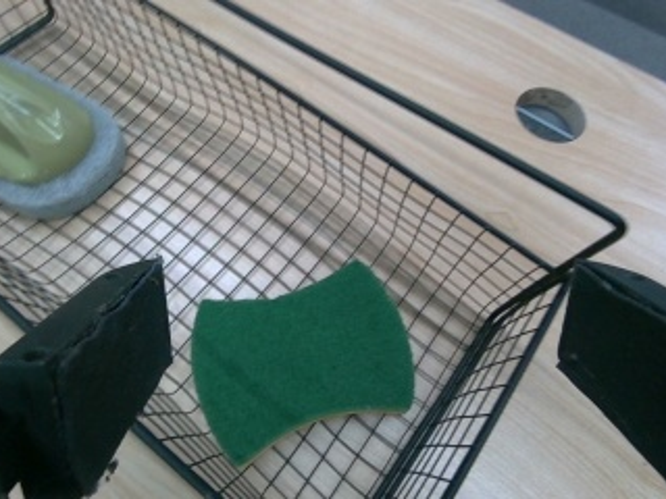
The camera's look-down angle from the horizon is 65 degrees.
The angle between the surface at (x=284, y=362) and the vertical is 90 degrees.
